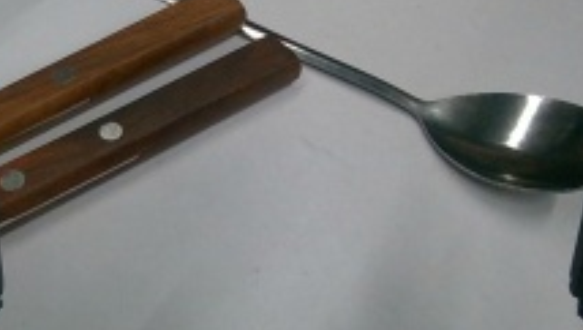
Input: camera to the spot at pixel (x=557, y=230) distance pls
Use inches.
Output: It's roughly 6.6 in from the lens.
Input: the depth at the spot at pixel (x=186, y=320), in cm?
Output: Depth: 13.2 cm.
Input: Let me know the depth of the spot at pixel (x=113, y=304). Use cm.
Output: Its depth is about 13.1 cm.
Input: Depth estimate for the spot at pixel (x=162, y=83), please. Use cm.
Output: The depth is 17.2 cm.
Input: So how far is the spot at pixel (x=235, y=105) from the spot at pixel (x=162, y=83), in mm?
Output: My estimate is 24 mm.
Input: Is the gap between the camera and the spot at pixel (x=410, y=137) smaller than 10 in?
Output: Yes
